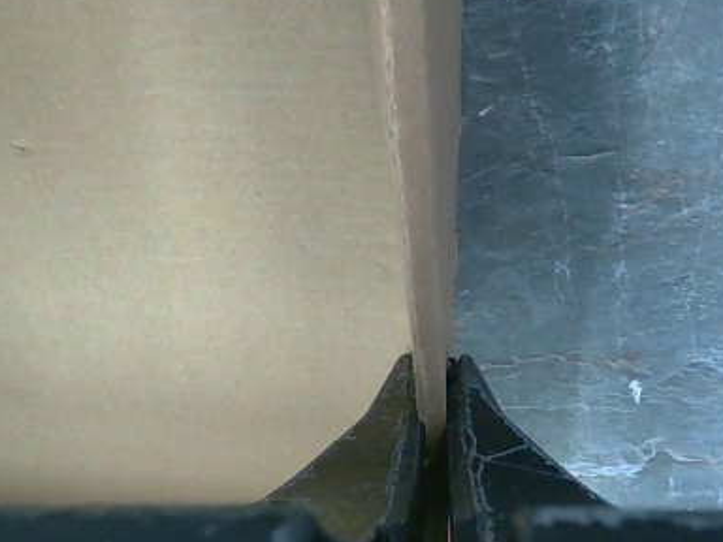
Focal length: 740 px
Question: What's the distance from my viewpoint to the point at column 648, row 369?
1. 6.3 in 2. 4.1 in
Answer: 1

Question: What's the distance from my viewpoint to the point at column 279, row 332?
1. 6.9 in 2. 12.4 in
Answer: 1

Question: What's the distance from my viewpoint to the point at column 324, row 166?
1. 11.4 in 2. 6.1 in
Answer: 2

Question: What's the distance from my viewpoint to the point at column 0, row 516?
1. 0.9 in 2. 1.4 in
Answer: 2

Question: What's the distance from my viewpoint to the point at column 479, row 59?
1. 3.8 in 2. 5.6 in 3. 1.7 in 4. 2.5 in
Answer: 2

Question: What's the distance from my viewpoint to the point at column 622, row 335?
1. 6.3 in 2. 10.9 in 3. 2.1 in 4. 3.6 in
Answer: 1

